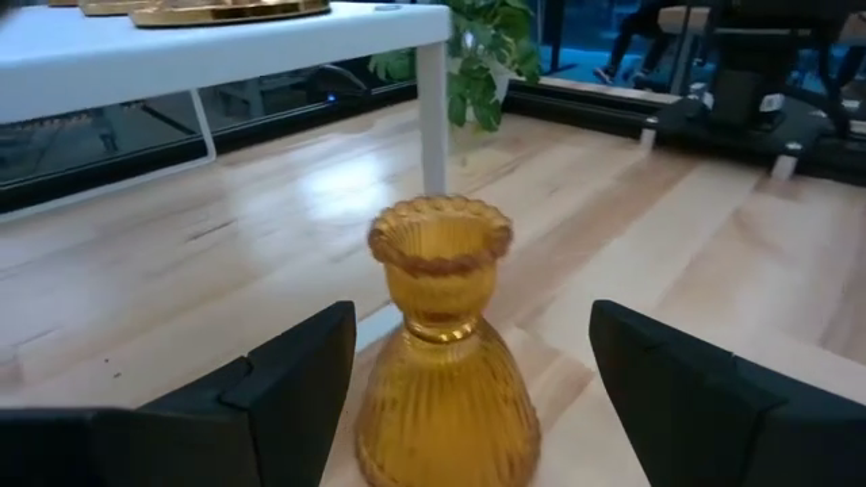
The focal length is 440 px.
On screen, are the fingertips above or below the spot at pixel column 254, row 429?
above

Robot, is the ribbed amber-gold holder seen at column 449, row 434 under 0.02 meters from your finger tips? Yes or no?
no

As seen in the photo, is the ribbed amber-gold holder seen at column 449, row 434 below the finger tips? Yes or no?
yes

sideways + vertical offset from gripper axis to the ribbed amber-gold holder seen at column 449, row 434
0.006 meters left / 0.047 meters down

